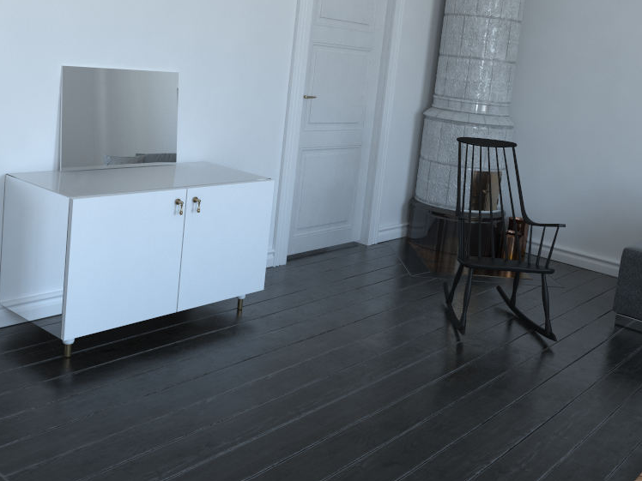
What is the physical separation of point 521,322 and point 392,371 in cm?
120

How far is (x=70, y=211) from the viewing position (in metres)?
3.16

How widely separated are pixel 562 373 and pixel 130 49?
107 inches

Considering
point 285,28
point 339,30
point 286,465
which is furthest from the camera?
point 339,30

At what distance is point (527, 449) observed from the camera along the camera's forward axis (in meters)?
3.04

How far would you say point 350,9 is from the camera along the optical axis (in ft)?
16.8

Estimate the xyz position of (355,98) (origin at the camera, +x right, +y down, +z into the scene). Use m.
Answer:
(0.25, -1.03, 5.40)

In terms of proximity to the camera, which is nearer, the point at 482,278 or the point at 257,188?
the point at 257,188

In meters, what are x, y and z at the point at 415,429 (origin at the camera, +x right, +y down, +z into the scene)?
(0.38, 0.75, 3.10)

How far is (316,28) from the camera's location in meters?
4.90

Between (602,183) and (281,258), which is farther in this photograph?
(602,183)

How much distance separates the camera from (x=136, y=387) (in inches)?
127

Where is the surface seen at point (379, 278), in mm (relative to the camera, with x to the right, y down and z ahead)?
(389, 245, 5041)

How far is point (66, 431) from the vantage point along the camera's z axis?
2837mm

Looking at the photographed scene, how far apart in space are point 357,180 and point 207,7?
200 cm

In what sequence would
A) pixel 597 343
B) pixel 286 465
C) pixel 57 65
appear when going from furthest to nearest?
pixel 597 343
pixel 57 65
pixel 286 465

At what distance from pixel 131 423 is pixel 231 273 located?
1177mm

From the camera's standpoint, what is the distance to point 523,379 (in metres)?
3.69

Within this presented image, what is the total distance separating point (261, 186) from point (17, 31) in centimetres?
139

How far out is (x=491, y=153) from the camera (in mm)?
5691

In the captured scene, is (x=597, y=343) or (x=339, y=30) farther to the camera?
(x=339, y=30)

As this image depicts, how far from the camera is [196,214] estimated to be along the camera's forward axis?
12.1ft

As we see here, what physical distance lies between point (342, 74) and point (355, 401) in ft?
8.75
